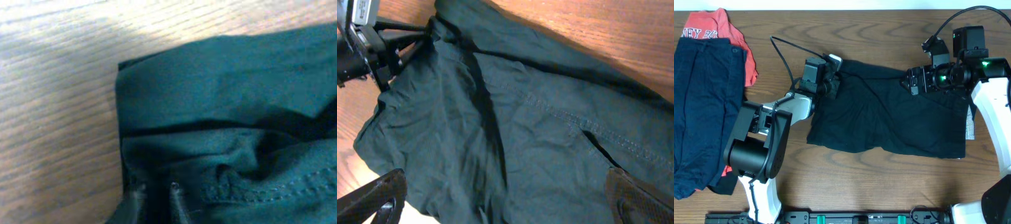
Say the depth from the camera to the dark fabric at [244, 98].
The distance between the lens and the dark fabric at [244, 98] is 13.2 cm.
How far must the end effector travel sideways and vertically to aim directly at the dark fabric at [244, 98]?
Lining up the fingers on the dark fabric at [244, 98] means moving them 5.3 cm to the right and 2.5 cm up.
